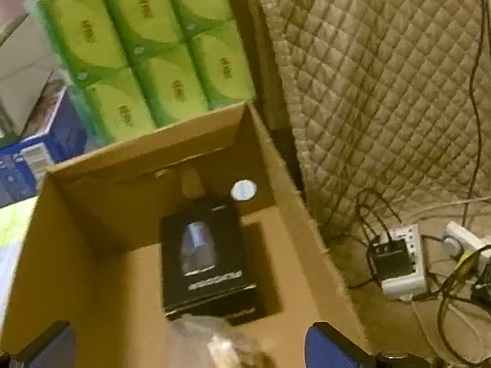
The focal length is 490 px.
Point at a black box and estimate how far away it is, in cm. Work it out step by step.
Pixel: (205, 279)
Edges: (162, 276), (245, 255)
Span in pixels = sqrt((245 - 162)^2 + (276 - 255)^2) = 86 px
Real span: about 7.7 cm
Distance from the camera = focal length * real span / span in pixels = 490 * 7.7 / 86 = 43.9 cm
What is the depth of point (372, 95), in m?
0.770
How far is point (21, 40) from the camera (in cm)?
73.1
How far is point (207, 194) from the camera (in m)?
0.507
